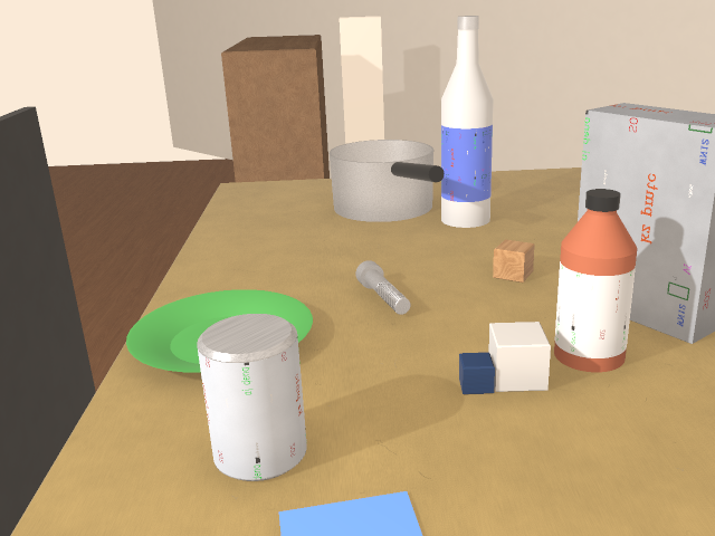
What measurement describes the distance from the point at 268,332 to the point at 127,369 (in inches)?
9.87

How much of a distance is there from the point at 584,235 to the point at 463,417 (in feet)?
0.647

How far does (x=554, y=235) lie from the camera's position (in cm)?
102.7

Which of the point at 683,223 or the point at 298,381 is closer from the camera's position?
the point at 298,381

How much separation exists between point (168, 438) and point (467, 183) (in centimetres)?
61.0

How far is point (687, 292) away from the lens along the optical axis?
697 millimetres

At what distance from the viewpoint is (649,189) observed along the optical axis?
0.704 m

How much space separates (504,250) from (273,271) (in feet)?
0.989

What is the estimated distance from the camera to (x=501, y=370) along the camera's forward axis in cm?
63.5

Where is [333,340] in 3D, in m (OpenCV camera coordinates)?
(-0.025, 0.076, 0.755)

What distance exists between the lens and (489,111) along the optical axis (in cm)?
102.3

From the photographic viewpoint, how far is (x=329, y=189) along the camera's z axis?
4.287 ft

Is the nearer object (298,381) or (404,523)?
(404,523)

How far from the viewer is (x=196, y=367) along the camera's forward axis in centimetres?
68.6

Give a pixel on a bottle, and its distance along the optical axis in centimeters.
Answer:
[596, 287], 63.6 centimeters

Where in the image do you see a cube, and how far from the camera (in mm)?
[513, 260], 866 mm

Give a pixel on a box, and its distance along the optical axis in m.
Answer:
(675, 207), 0.685 m

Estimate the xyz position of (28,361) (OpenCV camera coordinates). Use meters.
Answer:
(-0.567, 0.161, 1.251)

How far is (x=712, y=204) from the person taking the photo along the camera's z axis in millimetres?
654
